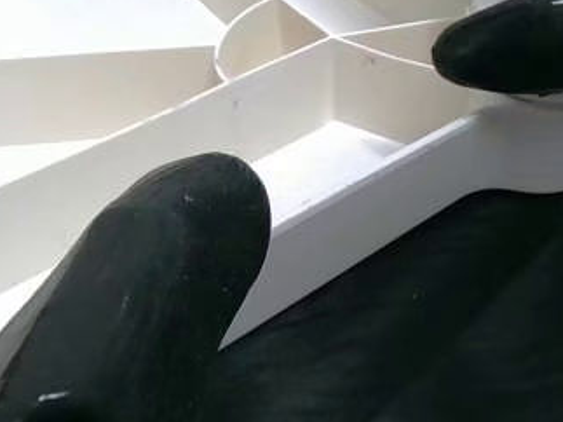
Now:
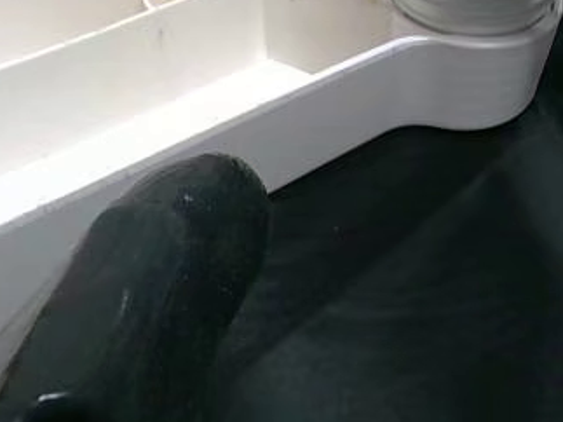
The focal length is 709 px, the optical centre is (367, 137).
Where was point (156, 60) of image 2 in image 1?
[229, 130]
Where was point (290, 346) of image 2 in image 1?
out of view
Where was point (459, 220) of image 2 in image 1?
[540, 287]
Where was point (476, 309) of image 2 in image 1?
out of view
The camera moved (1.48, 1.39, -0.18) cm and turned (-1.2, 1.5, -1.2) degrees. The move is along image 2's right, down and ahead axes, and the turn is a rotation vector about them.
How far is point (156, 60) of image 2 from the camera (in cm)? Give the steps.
In image 1: (229, 130)
Lens distortion: small
Without the rotation = (229, 130) rotated by (1.2, -1.5, 1.2) degrees = (210, 112)
Disparity in x = 210 - 156 = 54 px
Pixels from centre = 210 - 367 = -157 px
Depth = (focal length × move right - pixels from centre × move ahead) / disparity = (709 × 1.48 - (-157) × (-0.18)) / 54 = (1049.32 - 28.26) / 54 = 1021.06 / 54 = 18.9 cm
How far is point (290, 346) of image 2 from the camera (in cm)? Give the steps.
In image 1: out of view, so can't triangulate
Estimated depth ≈ 15.9 cm
